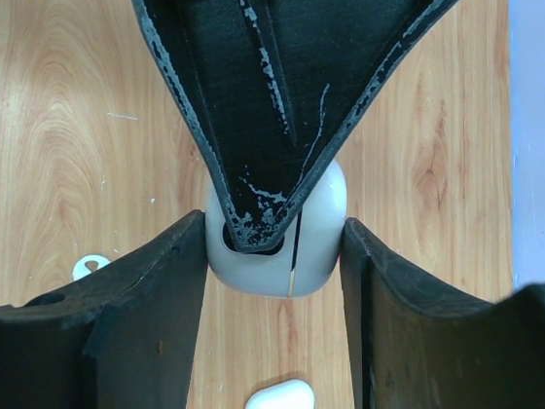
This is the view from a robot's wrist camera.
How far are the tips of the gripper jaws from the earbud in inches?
0.8

